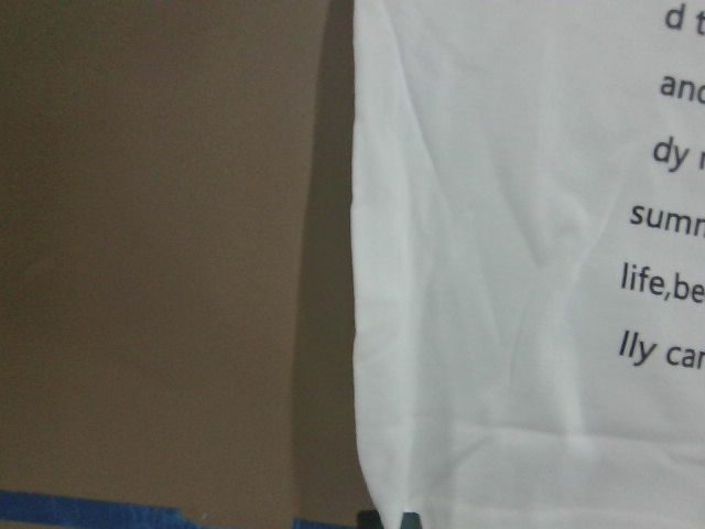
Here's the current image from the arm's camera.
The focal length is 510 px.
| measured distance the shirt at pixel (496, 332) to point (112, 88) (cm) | 14.4 |
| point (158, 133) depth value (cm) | 15.9 |
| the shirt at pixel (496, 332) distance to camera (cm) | 17.0 |
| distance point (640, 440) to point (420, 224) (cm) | 10.5 |
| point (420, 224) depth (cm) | 16.6 |
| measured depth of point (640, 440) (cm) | 17.3 |
